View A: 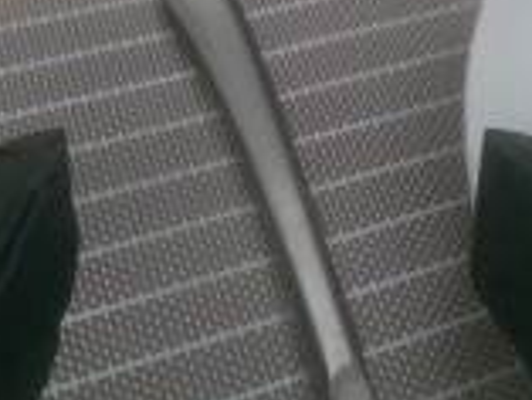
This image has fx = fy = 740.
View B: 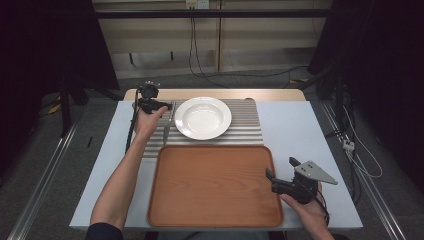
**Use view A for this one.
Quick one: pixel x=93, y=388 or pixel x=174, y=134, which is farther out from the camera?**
pixel x=174, y=134

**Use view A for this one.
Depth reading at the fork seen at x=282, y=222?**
166 mm

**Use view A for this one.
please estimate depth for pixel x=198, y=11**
181 mm

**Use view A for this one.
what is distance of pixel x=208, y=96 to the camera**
177 mm

